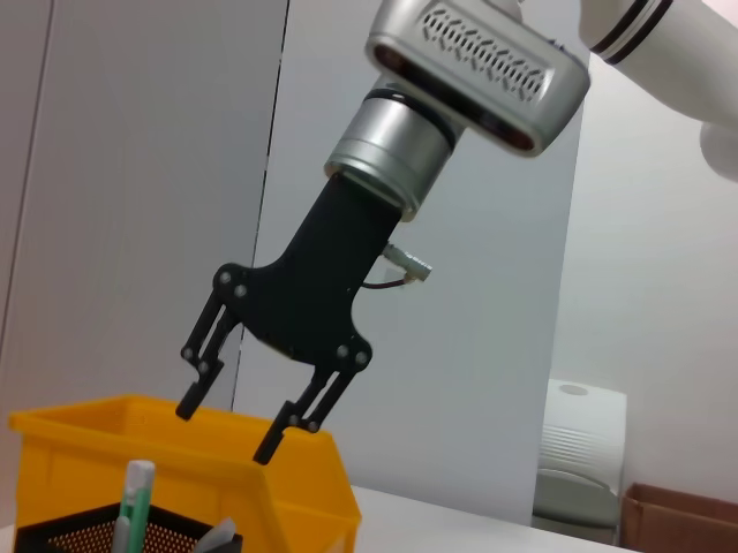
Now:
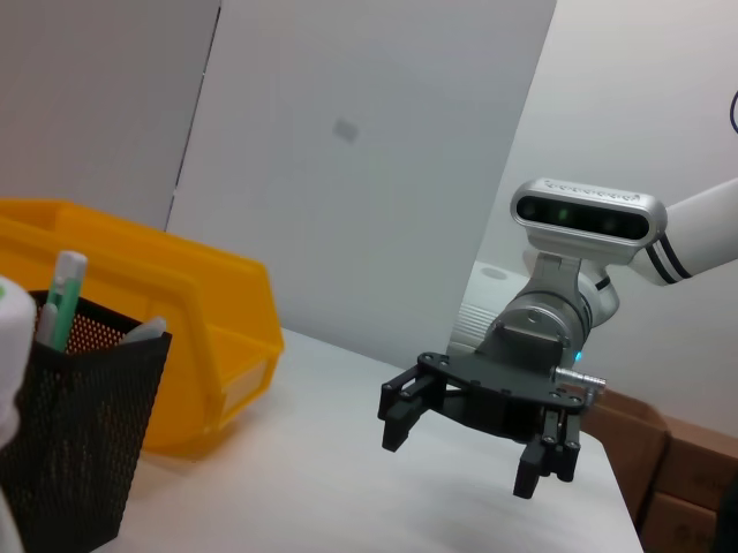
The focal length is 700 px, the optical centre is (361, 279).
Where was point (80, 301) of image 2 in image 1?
[151, 509]
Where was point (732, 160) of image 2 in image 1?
out of view
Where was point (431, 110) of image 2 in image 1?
[476, 248]
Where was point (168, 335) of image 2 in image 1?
[239, 538]
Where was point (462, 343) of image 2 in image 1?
[554, 469]
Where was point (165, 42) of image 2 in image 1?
[217, 227]
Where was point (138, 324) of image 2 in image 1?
[210, 528]
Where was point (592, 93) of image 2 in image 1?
[636, 198]
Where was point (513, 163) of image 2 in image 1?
[570, 276]
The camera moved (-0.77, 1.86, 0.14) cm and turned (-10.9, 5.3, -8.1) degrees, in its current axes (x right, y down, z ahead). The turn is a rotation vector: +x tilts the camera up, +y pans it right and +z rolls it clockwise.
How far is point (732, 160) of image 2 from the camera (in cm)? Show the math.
Match in image 1: out of view, so can't triangulate
Depth ~ 273.9 cm
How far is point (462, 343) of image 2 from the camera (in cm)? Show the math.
Match in image 1: (554, 469)
Lens distortion: small
Without the rotation = (554, 469) rotated by (10.9, -5.3, 8.1) degrees = (463, 349)
Parallax in y = 349 - 343 = 6 px, too small to triangulate
Depth ~ 283.4 cm
